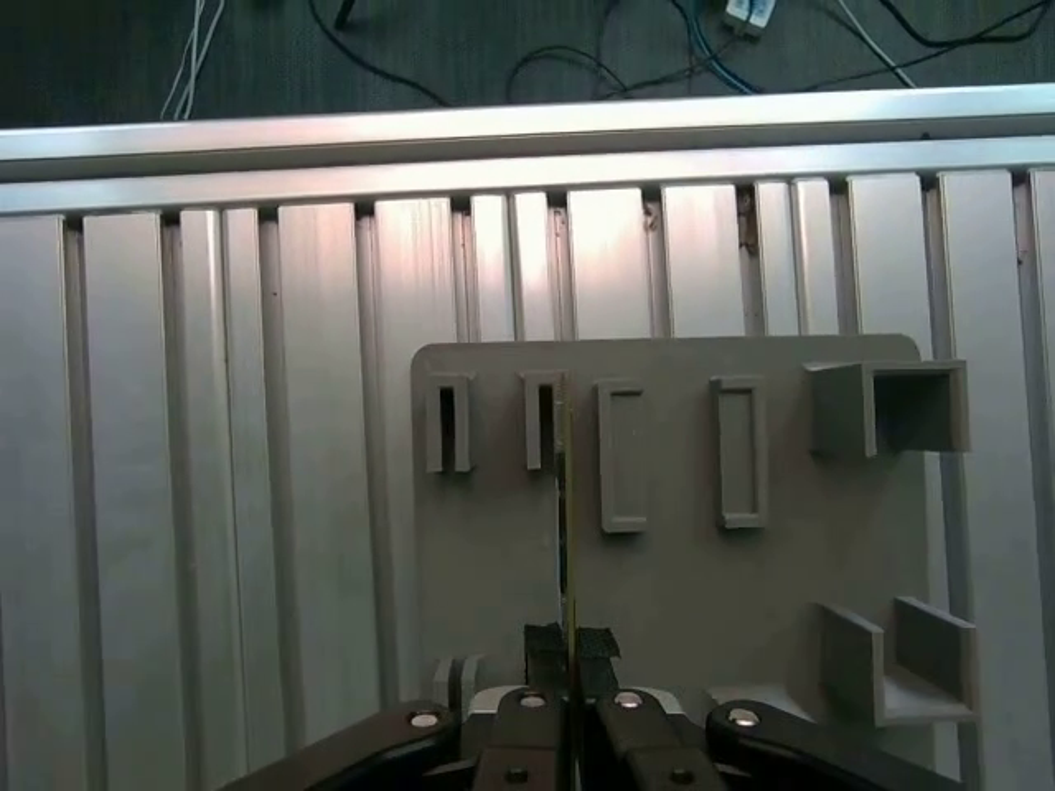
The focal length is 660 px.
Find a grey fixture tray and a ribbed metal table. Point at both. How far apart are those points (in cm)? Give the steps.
Grey fixture tray: pixel (661, 559), depth ≈ 25.9 cm
Ribbed metal table: pixel (213, 495), depth ≈ 26.4 cm
Difference in the image plane ≈ 18.2 cm
Depth difference = 26.4 - 25.9 = 0.5 cm
Straight-line distance = √(difference in the image plane² + depth difference²) = √(18.2² + 0.5²) = 18.2 cm
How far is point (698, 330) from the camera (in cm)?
26.9
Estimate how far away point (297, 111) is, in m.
1.111
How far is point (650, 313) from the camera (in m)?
0.270
